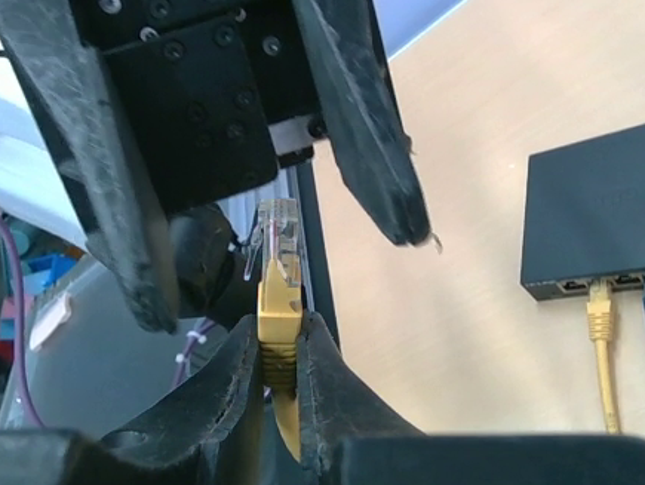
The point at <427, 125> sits 53.6cm from the camera.
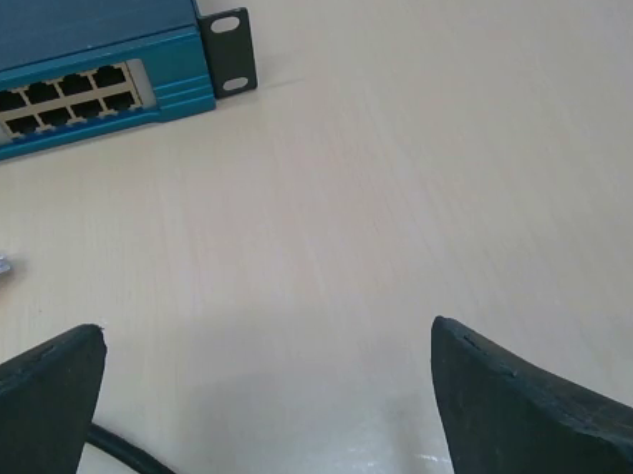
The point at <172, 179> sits 23.6cm from the camera.
